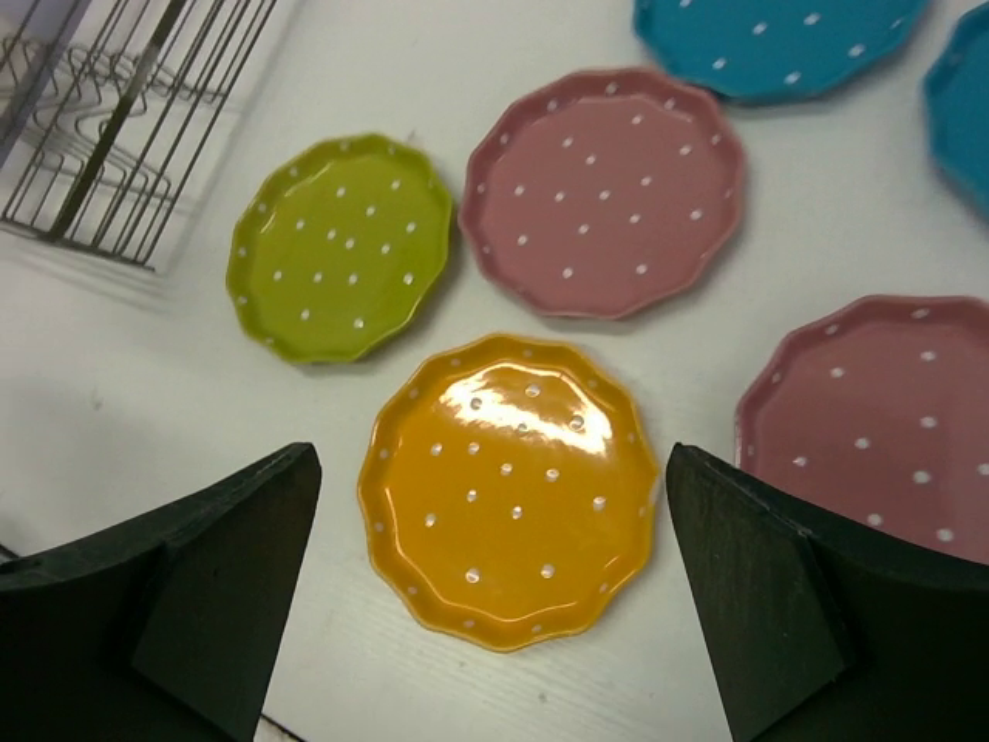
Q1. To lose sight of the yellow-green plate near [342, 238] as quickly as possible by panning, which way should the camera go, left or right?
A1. Right

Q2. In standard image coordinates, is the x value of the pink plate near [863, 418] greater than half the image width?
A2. Yes

